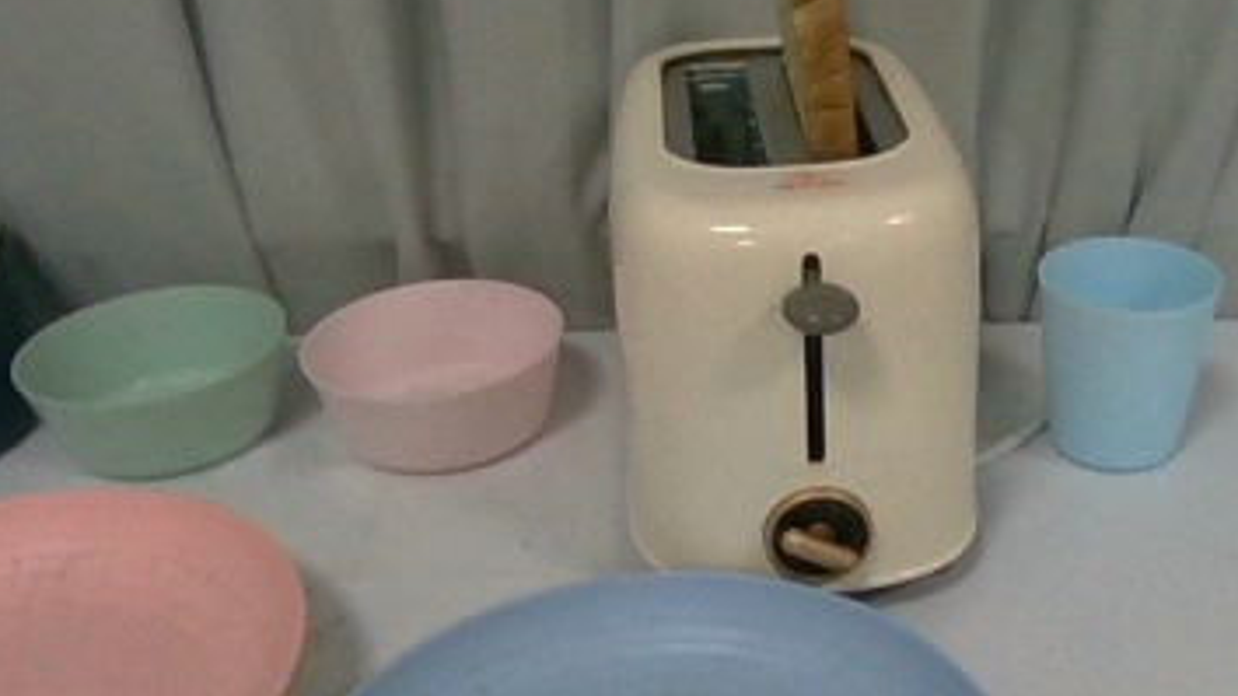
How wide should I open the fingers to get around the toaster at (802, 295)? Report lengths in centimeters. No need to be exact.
Something like 13 centimeters.
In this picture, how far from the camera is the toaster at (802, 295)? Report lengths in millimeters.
It's 450 millimeters away.
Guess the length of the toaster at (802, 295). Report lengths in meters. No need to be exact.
Roughly 0.18 meters at its longest.
